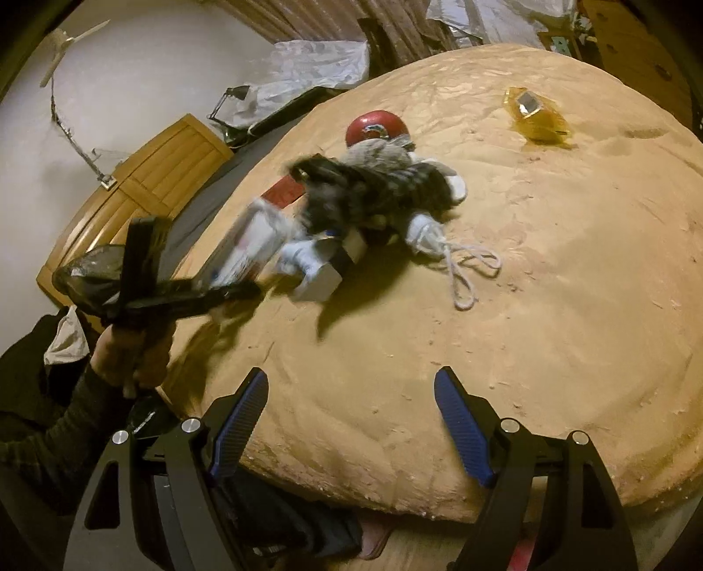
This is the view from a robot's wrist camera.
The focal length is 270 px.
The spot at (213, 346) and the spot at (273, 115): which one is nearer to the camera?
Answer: the spot at (213, 346)
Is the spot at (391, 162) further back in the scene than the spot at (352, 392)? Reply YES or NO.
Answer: YES
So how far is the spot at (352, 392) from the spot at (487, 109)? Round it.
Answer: ~42 cm
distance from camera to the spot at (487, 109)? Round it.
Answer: ~29 cm
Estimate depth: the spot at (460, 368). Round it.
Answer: ~14 cm
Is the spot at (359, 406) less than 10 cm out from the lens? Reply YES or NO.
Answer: NO
